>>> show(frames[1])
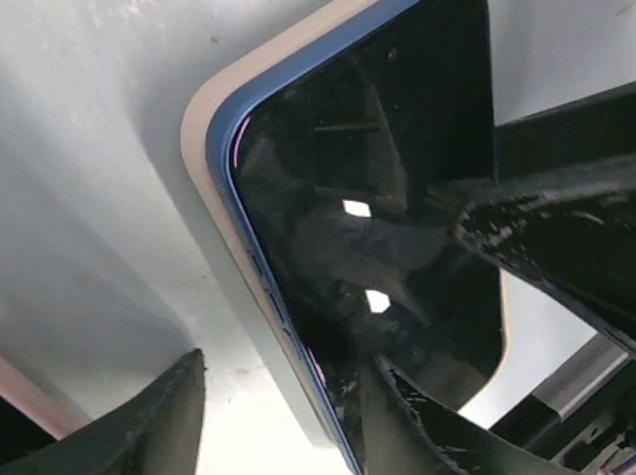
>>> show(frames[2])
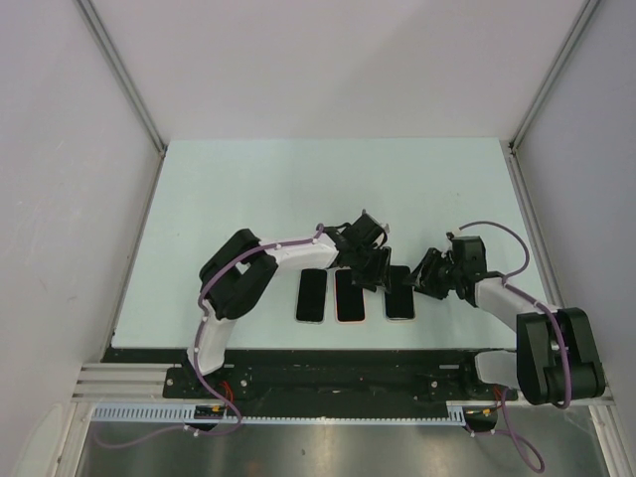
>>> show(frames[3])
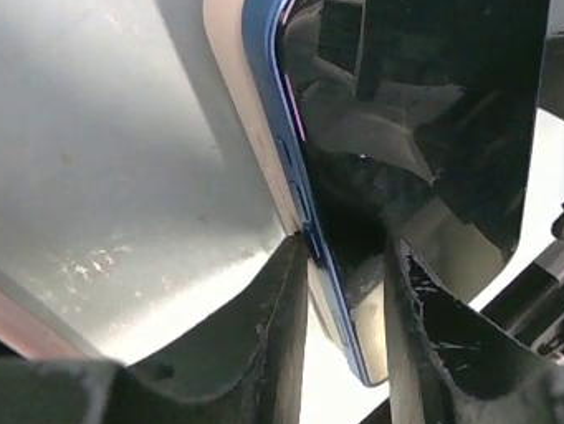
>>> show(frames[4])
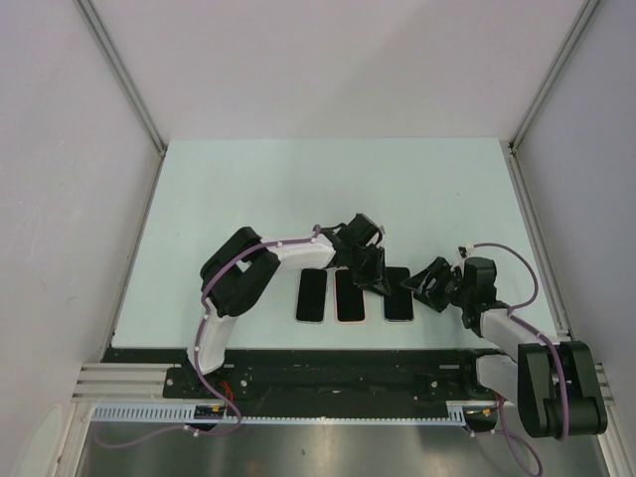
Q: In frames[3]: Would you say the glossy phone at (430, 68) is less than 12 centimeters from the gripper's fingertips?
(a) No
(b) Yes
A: (b) Yes
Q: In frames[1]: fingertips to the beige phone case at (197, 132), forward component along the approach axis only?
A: 1.8 centimeters
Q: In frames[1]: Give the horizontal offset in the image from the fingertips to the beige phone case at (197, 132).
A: 1.6 centimeters to the left
